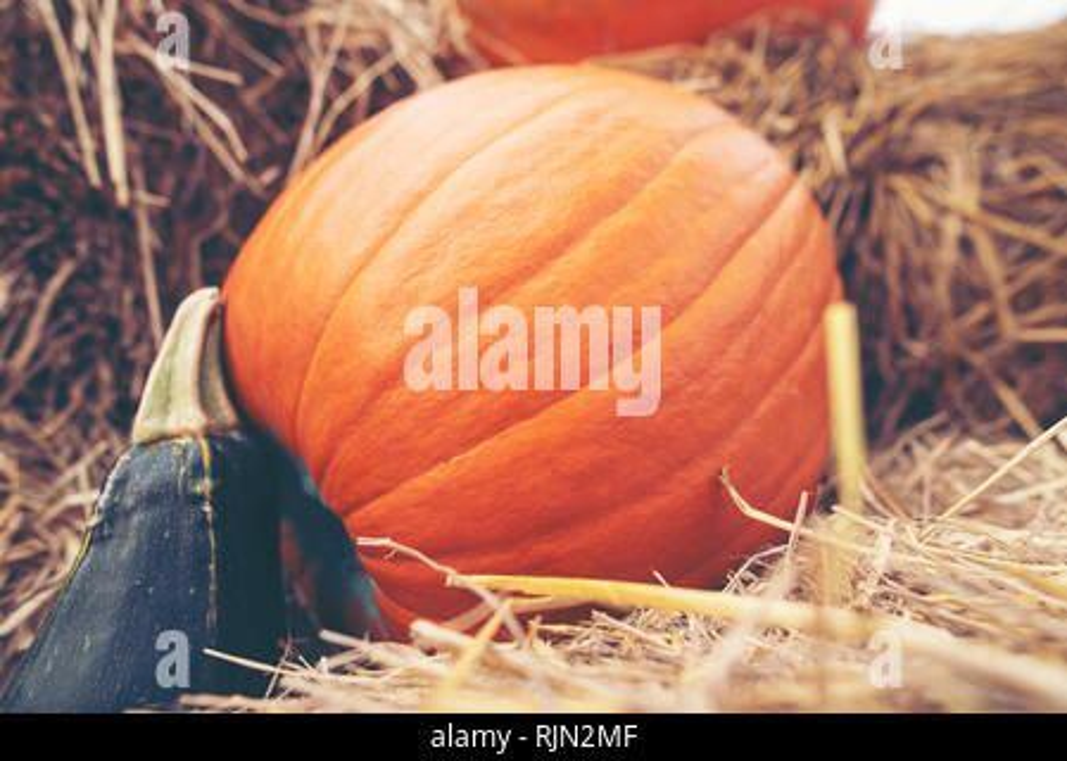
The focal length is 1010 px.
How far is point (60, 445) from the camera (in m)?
0.602
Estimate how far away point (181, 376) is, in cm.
48.8
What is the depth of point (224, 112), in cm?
63.8
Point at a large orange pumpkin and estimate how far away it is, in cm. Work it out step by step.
Pixel: (528, 248)
Edge pixels: (229, 329), (818, 329)
Apparent size = 818 - 229 = 589 px
Physical size ≈ 27.0 cm
Depth = focal length × physical size / apparent size = 1010 × 27.0 / 589 = 46.3 cm
